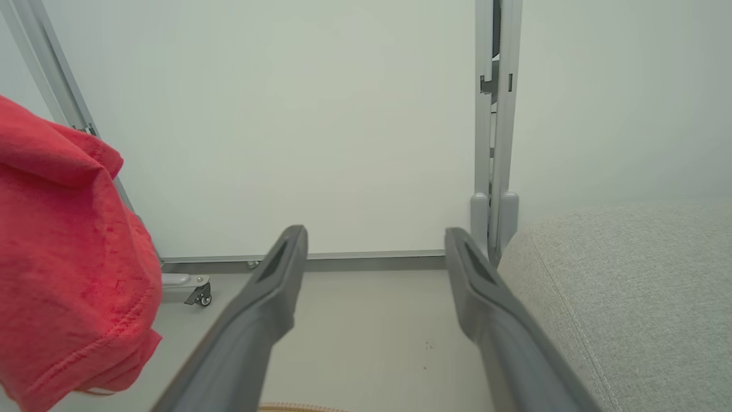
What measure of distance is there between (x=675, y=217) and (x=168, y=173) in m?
1.044

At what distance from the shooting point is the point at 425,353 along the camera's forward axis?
0.718 metres

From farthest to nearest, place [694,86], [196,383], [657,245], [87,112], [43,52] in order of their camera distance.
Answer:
1. [87,112]
2. [43,52]
3. [694,86]
4. [657,245]
5. [196,383]

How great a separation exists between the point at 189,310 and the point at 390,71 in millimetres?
815

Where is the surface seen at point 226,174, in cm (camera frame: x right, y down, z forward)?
(-36.3, -8.1, 89.4)

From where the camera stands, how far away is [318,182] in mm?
868

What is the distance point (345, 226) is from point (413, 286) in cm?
23.7

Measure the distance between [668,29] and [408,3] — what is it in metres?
0.485

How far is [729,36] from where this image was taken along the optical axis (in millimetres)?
613

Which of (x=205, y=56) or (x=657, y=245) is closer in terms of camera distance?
(x=657, y=245)

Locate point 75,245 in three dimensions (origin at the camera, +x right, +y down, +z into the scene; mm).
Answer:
(-150, 21, 173)

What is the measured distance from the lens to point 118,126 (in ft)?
2.854

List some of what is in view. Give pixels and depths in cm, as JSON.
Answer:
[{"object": "hanging garment", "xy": [32, 273], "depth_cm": 15.6}]

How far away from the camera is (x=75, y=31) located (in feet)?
2.525

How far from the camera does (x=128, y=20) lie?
2.446ft

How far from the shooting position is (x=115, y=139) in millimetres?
885

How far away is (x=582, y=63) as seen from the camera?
672mm

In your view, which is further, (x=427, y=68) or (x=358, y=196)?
(x=358, y=196)
